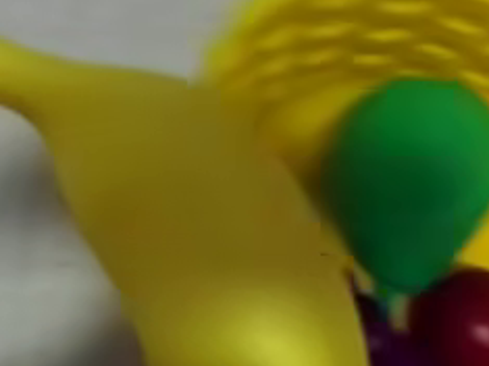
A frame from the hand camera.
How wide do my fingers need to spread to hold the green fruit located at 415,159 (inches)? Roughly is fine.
2 inches
